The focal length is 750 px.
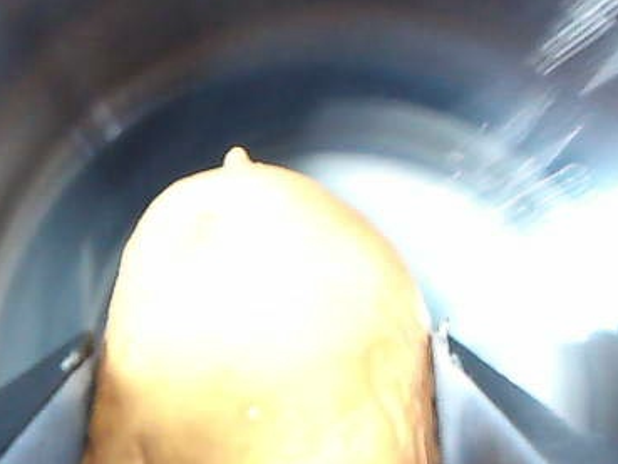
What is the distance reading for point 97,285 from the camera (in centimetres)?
20.0

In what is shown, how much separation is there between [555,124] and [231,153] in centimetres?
9.3

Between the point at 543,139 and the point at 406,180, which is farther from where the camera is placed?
the point at 406,180

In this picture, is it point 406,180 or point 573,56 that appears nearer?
point 573,56

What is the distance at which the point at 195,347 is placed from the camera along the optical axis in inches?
4.24

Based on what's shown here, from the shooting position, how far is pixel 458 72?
0.191 metres

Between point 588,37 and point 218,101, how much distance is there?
9.0 centimetres

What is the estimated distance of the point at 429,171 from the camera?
211 millimetres

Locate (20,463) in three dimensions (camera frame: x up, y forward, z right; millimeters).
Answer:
(-30, 96, -37)

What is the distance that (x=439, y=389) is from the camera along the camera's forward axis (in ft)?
0.429

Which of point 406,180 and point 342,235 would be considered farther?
point 406,180

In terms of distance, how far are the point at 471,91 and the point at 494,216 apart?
0.037 meters

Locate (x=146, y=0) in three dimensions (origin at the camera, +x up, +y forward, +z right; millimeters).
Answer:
(54, 172, -38)

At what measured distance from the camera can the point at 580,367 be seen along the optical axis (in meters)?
0.206

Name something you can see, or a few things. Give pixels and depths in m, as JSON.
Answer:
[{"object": "orange-brown potato", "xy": [257, 377], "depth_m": 0.106}]

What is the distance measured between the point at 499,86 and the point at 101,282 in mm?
115

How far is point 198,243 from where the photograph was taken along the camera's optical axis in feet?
0.376

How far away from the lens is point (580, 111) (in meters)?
0.182
